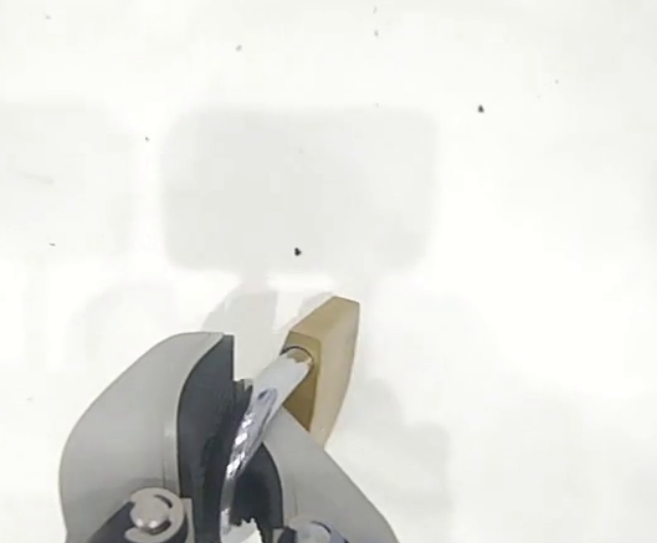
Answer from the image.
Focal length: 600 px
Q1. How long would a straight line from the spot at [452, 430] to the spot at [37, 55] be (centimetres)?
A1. That's roughly 15.3 cm.

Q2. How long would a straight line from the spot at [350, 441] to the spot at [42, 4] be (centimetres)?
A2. That's roughly 14.4 cm.

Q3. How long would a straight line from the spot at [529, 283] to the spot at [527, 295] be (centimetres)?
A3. That's roughly 0.3 cm.

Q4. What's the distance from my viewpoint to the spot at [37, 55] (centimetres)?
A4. Around 15.8 cm.

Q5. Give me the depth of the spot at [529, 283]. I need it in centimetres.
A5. Roughly 17.2 cm from the viewpoint.

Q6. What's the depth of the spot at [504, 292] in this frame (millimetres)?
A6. 171 mm, roughly.

